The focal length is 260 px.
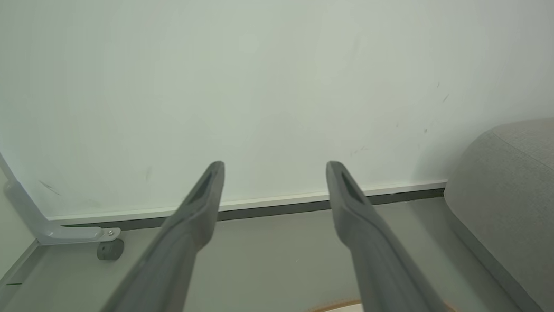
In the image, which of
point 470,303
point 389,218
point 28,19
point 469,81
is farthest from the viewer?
point 389,218

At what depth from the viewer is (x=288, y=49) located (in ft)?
1.78

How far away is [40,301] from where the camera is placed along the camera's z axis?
0.55 m

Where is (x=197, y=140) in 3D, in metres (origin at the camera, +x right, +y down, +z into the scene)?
(-0.192, -0.038, 0.622)

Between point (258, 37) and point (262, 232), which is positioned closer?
point (258, 37)

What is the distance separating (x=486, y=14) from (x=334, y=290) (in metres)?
0.71

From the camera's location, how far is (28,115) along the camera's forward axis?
537 mm

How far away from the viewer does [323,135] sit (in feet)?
2.15

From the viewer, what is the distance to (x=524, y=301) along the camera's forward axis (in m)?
0.47

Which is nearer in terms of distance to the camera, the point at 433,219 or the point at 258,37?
the point at 258,37

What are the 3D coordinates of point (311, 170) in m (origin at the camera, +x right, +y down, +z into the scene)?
(0.097, 0.040, 0.708)

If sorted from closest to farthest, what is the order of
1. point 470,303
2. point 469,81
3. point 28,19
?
point 28,19, point 470,303, point 469,81

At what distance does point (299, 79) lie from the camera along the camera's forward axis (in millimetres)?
576

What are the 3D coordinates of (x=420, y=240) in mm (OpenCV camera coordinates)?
(388, 227, 676)

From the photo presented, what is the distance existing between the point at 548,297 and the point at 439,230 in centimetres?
29.4

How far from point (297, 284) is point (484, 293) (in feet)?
1.38

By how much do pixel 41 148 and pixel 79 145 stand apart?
9.1 centimetres

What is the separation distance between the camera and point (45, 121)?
550 mm

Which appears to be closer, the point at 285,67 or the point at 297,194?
the point at 285,67

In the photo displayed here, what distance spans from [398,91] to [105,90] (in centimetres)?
66.8

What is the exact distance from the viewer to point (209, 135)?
2.034 ft

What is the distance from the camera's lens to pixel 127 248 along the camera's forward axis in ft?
2.23

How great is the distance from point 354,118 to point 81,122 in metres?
0.65
